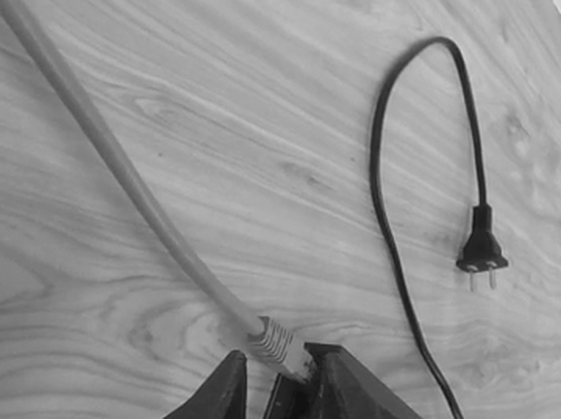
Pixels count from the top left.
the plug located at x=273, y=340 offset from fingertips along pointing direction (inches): 2
